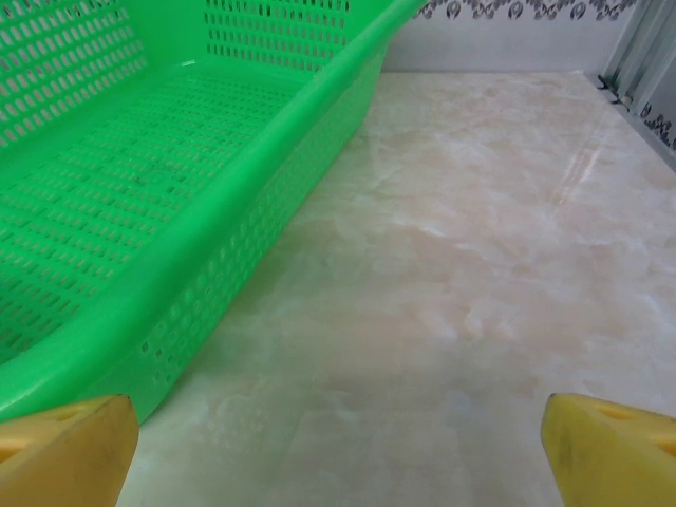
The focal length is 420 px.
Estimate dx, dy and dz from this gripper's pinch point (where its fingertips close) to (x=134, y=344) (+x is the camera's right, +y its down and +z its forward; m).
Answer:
(-0.048, -0.015, 0.002)

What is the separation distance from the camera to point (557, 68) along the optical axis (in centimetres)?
43.0

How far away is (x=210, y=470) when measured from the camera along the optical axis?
0.158 meters

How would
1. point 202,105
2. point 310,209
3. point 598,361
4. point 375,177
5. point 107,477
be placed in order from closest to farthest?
point 107,477
point 598,361
point 310,209
point 375,177
point 202,105

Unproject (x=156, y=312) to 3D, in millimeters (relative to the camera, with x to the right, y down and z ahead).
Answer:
(-43, 13, 98)

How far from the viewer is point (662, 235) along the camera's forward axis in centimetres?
24.9

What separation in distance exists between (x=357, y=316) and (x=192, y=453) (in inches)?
3.67

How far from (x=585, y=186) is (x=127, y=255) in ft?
0.959

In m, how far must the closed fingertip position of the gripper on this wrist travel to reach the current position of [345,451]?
0.081

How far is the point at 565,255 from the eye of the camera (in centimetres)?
23.6

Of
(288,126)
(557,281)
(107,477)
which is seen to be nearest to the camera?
(107,477)

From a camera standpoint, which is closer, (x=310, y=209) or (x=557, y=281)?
(x=557, y=281)

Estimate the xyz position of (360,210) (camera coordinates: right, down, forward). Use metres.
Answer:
(0.014, -0.029, 0.259)

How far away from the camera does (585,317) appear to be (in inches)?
8.17

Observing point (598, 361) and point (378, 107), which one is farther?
point (378, 107)

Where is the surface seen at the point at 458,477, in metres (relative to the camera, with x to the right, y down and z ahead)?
(0.046, 0.084, 0.157)

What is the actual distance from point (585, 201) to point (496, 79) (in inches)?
6.89

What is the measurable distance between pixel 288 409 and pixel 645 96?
1.471 feet

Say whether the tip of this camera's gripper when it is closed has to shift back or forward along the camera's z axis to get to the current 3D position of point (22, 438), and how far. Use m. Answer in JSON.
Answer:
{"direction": "back", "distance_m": 0.022}

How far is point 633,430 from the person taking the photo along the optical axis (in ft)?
0.236

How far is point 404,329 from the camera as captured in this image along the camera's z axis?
20.1cm

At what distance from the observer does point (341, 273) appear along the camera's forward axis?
0.225 m

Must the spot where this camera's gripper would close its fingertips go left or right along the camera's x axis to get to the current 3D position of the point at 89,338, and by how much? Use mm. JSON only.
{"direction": "left", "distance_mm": 54}

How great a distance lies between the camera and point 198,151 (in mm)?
291

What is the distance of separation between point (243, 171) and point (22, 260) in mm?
177

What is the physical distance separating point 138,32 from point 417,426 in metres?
0.368

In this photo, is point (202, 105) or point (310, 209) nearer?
point (310, 209)
